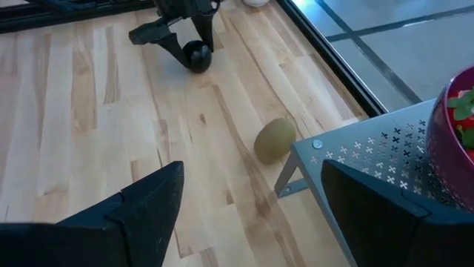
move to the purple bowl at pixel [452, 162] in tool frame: right by 0.135 m; down by 0.021 m; forward by 0.049 m
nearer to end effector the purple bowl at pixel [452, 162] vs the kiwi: the purple bowl
